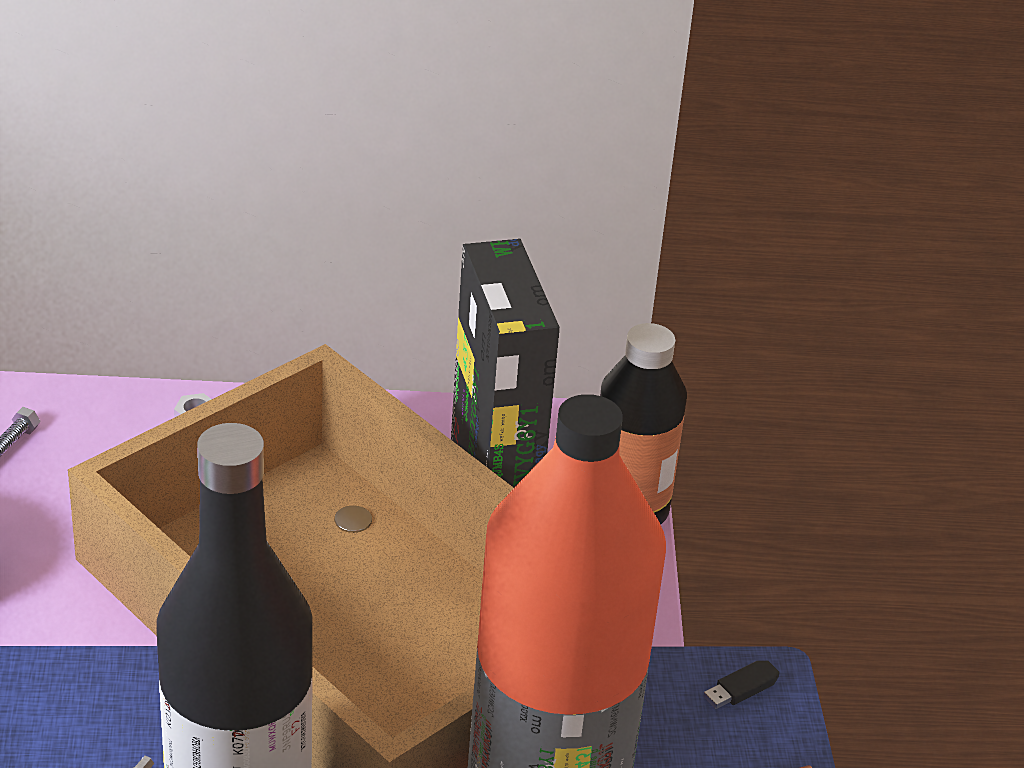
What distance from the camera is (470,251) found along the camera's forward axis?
4.322 ft

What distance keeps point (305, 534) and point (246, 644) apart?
0.352m

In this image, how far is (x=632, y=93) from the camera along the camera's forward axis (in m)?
1.541

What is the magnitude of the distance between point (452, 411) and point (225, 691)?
432mm

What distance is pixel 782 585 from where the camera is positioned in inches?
95.74

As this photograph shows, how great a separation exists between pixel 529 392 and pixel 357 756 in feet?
0.866

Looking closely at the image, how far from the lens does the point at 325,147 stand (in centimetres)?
156.9

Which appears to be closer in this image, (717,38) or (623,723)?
(623,723)

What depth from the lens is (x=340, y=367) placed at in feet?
4.500

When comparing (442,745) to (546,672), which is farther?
(442,745)

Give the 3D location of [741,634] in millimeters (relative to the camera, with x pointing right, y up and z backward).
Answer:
(257, -281, -2366)

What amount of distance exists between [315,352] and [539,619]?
1.388 ft

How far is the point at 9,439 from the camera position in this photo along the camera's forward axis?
139.3 centimetres

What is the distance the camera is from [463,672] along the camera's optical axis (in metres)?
1.267

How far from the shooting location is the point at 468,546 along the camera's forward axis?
52.52 inches

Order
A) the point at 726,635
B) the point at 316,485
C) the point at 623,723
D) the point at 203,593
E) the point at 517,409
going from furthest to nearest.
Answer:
the point at 726,635
the point at 316,485
the point at 517,409
the point at 623,723
the point at 203,593

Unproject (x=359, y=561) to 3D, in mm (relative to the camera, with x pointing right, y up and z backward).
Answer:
(-96, -112, -1335)
